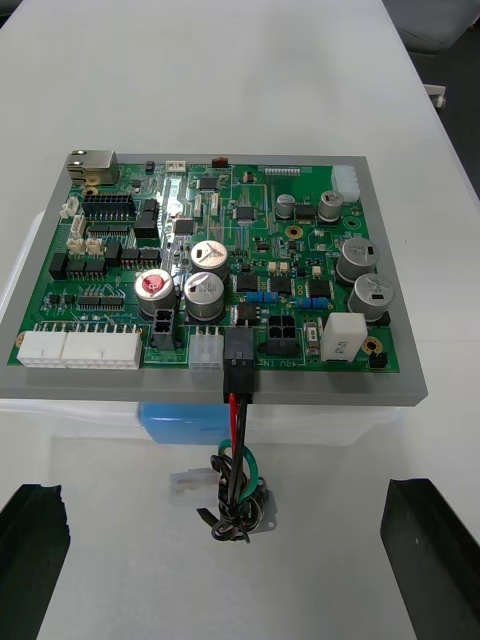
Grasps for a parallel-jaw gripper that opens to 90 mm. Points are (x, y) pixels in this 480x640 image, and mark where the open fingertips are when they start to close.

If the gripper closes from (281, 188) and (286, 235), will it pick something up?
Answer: Yes

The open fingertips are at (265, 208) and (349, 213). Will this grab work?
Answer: Yes

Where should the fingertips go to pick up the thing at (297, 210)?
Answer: [[310, 182], [312, 246]]

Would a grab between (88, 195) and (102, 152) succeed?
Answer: Yes

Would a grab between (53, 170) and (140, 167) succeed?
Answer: Yes

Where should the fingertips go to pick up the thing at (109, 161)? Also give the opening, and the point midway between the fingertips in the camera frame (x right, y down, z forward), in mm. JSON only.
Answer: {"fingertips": [[64, 191], [118, 154]], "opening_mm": 43, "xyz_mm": [-87, -88, 235]}

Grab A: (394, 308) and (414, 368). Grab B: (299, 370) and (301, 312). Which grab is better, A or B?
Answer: B

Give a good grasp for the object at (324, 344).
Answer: [[304, 304], [306, 377]]

